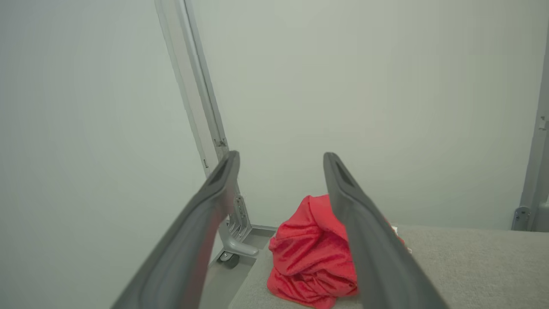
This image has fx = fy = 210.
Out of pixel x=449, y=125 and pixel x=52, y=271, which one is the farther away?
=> pixel x=449, y=125
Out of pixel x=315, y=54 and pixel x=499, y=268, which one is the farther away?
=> pixel x=315, y=54
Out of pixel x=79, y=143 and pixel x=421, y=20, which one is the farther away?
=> pixel x=421, y=20
